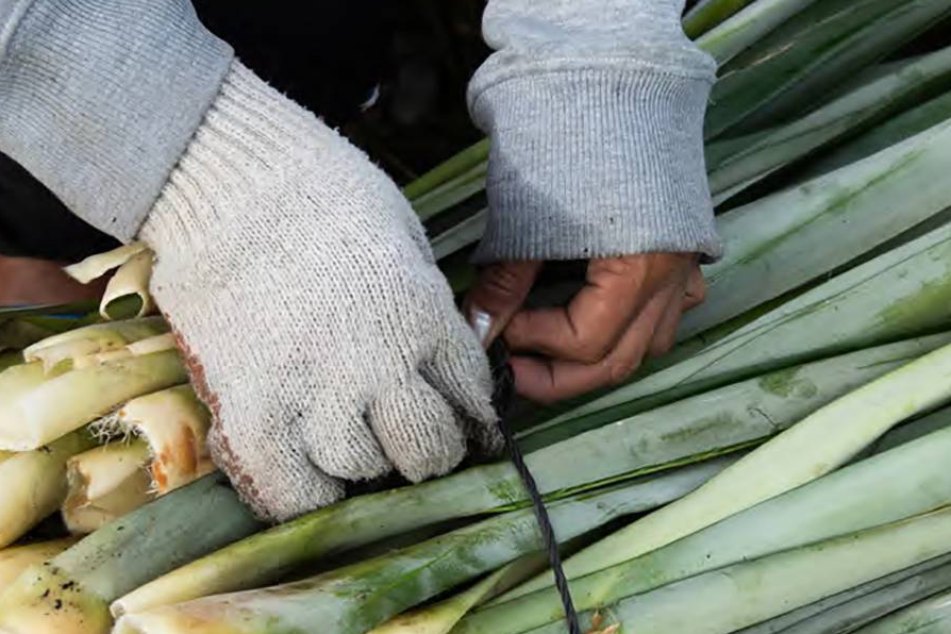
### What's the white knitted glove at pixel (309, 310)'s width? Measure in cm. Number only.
10.1

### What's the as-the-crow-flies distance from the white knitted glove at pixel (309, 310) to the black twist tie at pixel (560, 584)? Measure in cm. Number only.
14.8

